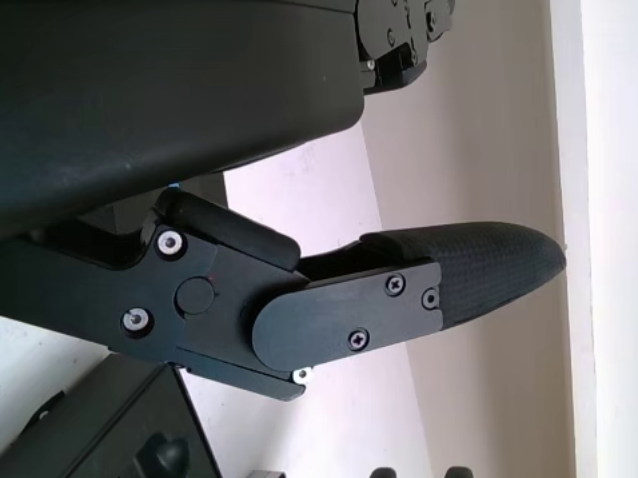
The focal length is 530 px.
The spot at pixel column 555, row 12 sits 38 cm from the camera.
Judging by eye, the spot at pixel column 551, row 343 is 52 cm from the camera.
The spot at pixel column 581, row 114 appears at a camera distance of 41 cm.
Between the spot at pixel column 39, row 417 and the spot at pixel column 505, row 98, the greater distance from the camera belongs to the spot at pixel column 505, row 98.
